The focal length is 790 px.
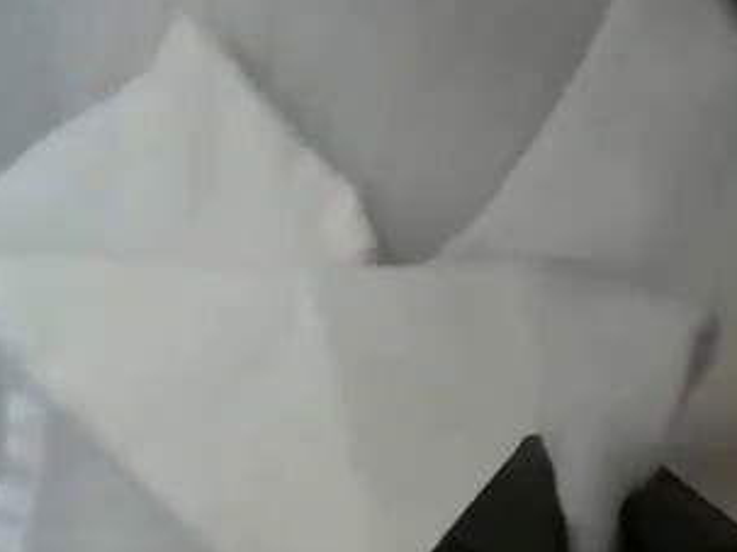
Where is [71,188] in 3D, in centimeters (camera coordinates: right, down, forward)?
(-9.3, -2.7, 27.2)

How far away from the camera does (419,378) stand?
0.212 m

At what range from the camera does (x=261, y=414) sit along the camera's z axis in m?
0.230

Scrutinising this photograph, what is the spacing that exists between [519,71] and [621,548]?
6.25 inches

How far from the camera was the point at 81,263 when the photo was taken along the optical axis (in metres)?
0.266

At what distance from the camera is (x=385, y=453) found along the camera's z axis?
212 mm

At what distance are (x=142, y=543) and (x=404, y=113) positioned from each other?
147mm

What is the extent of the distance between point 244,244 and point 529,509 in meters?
0.176

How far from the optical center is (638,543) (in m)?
0.075

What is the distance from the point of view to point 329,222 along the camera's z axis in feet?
0.758

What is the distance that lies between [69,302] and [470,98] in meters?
0.141

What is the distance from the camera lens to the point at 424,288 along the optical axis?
0.216m

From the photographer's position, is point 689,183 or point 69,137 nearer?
point 689,183

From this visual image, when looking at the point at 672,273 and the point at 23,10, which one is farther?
the point at 23,10

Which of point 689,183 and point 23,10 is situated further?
point 23,10

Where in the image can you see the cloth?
[567,482]

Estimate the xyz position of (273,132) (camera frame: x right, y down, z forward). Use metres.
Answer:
(-0.027, -0.042, 0.243)

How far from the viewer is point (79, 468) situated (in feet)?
0.828
